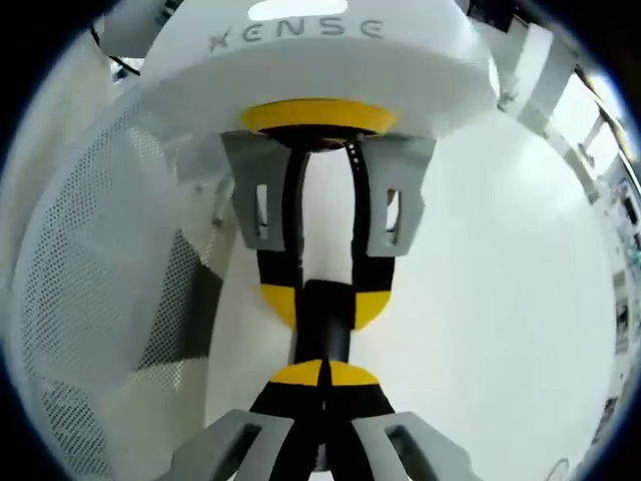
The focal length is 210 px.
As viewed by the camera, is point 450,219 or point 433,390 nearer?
point 433,390

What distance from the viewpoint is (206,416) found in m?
0.123

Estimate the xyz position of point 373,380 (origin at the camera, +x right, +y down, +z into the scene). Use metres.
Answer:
(0.023, 0.056, 0.083)

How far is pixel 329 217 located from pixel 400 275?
0.082m

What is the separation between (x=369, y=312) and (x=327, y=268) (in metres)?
0.059

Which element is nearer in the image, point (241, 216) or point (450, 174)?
point (241, 216)

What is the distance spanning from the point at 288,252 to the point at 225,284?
0.090 m

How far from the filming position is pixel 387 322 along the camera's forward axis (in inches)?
6.26

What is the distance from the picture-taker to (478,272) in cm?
17.6

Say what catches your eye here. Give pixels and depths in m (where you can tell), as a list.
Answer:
- remote [324,321]: 0.143 m
- mesh chair [110,281]

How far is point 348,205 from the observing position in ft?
0.655

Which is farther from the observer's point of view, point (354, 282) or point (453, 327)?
point (453, 327)

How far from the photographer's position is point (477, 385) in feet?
0.435

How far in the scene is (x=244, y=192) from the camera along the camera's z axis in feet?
0.309

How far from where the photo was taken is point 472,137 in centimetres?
27.3

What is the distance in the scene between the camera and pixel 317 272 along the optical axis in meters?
0.174

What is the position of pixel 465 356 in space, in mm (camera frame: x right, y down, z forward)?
(130, 91, 145)
